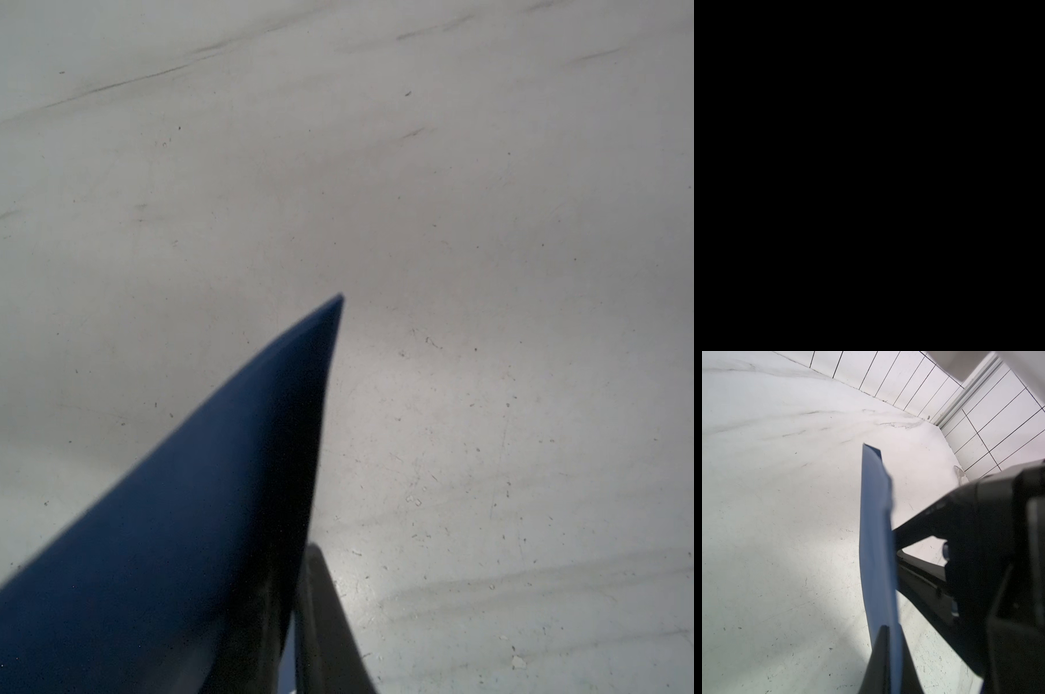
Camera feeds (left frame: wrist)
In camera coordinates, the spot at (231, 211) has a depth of 219 mm.
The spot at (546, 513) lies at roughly 244 mm from the camera.
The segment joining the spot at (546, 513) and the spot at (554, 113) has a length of 220 mm.
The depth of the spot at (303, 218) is 226 mm.
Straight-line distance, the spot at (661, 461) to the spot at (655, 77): 213 mm.
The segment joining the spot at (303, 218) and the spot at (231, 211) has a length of 42 mm.
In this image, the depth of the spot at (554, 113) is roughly 254 mm.
